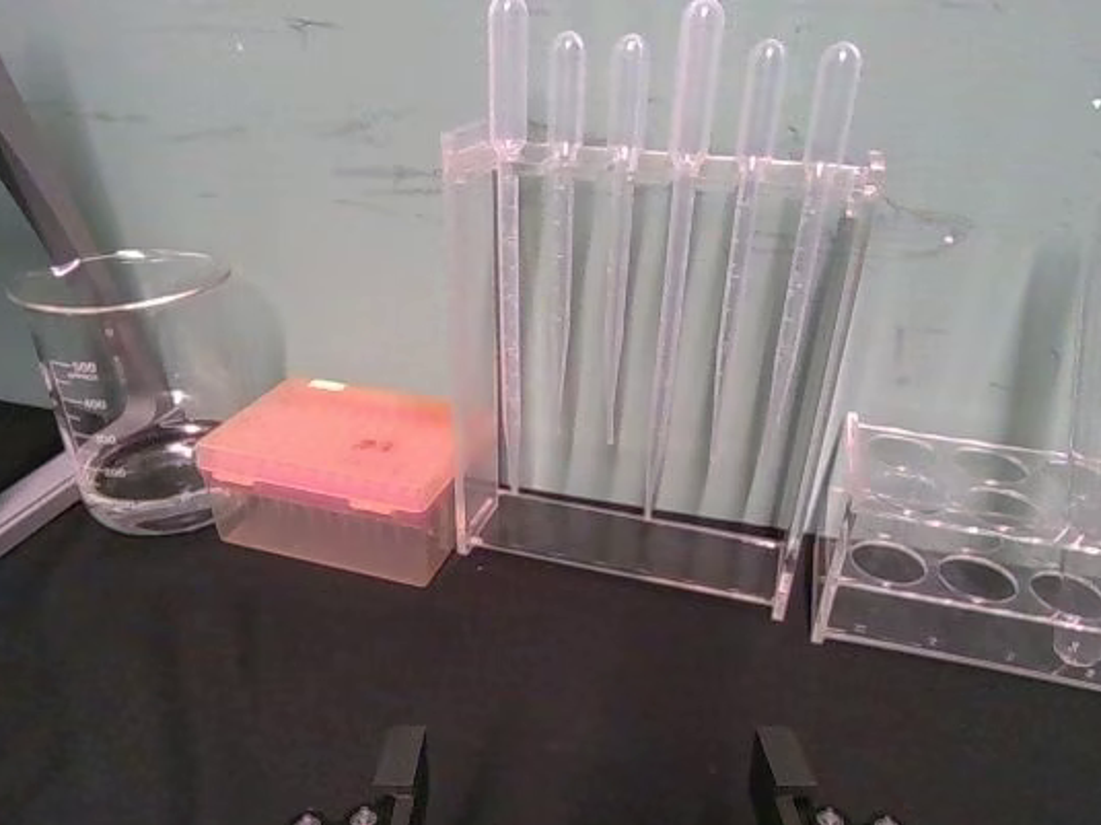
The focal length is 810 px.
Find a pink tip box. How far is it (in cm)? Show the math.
Pixel: (332, 474)
Opposite edges: (199, 453), (450, 496)
Apparent size = √((450 − 199)² + (496 − 453)²) = 255 px
Real size ≈ 11.8 cm
Depth = focal length × real size ÷ apparent size = 810 × 11.8 ÷ 255 = 37.5 cm
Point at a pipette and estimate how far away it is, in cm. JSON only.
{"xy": [692, 155], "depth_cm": 31.4}
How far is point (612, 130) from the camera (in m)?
0.33
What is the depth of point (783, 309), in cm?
35.2
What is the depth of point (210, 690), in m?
0.31
